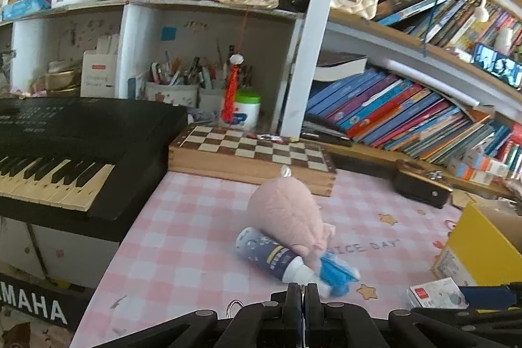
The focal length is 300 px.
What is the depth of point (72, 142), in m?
0.418
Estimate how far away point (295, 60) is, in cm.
53.5
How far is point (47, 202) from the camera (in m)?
0.314
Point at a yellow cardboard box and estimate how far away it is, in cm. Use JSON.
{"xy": [491, 248], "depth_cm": 31.1}
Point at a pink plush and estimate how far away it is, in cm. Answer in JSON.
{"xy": [282, 207], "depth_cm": 34.0}
